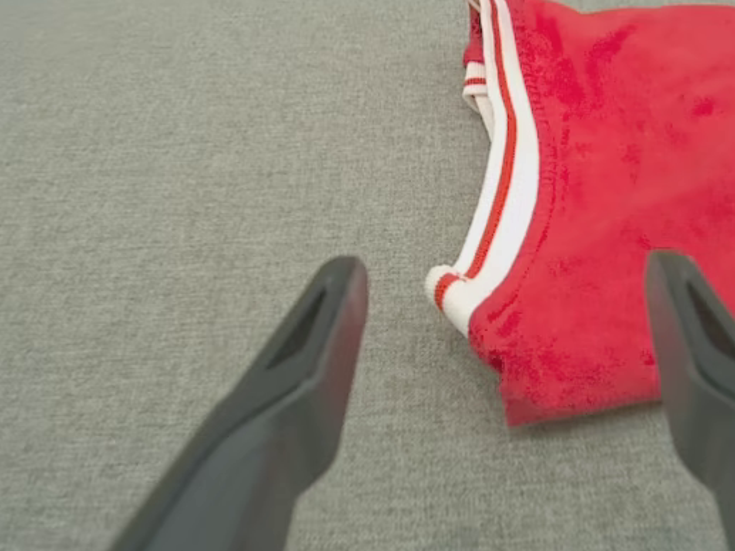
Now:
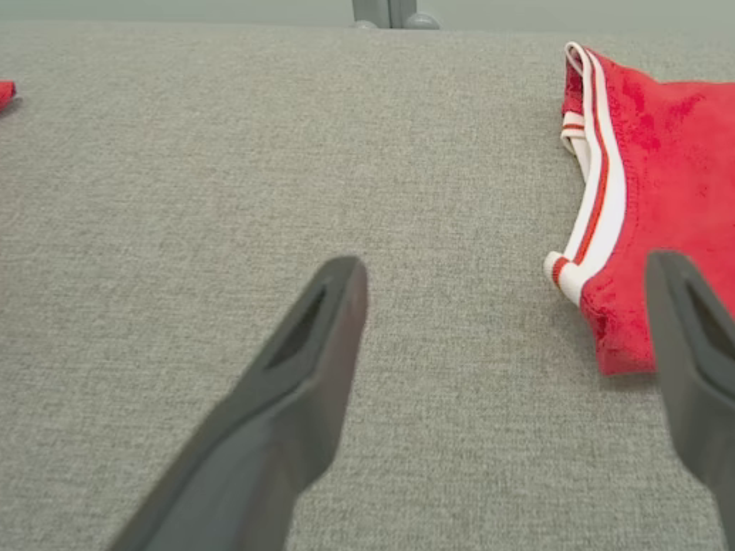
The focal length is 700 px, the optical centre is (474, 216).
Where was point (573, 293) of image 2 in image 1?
[460, 323]
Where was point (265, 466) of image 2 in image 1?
on the gripper
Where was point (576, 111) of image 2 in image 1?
[478, 61]
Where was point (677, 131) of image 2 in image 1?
[603, 76]
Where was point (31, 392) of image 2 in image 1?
out of view
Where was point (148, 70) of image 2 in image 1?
out of view
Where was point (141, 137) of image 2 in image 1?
out of view
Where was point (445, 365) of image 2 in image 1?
hidden
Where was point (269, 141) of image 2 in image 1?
[109, 134]
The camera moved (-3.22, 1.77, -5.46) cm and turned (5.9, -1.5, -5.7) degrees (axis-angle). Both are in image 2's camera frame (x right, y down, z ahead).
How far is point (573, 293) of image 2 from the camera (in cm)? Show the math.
Match in image 1: (460, 323)
Lens distortion: small
Corrected for the turn = (460, 323) rotated by (-5.9, 1.5, 5.7) degrees = (464, 397)
Parallax in x = 464 − 573 = -109 px
Pixels from centre = 464 − 474 = -10 px
Depth = (focal length × move right − pixels from centre × move ahead) ÷ parallax = (700 × (-3.22) − (-10) × (-5.46)) ÷ (-109) = (-2254 − 54.6) ÷ (-109) = -2308.6 ÷ (-109) = 21.2 cm
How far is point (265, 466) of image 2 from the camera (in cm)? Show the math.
Match in image 1: it moves with the camera, so can't triangulate
Depth ≈ 7.2 cm
